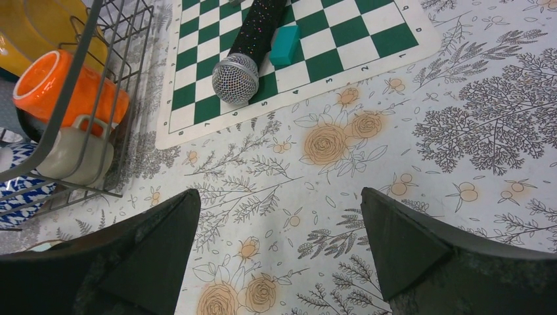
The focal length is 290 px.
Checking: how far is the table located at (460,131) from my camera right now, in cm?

23 cm

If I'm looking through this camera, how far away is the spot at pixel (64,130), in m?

0.30 m

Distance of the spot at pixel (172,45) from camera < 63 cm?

yes

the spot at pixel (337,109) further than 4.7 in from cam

yes

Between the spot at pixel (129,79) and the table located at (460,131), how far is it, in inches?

18 in

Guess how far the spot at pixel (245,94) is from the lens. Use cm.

30 cm

